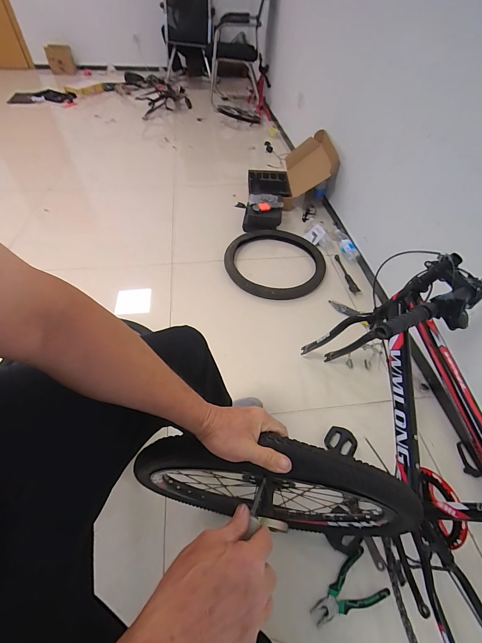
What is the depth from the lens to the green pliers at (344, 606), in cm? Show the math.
Edges: (321, 626), (382, 588)
Actual span across the view ≈ 16.7 cm
Apparent span = √((382 - 321)² + (626 - 588)²) = 72 px
Focal length ≈ 290 px
Distance = focal length × actual span / apparent span = 290 × 16.7 / 72 = 67.3 cm
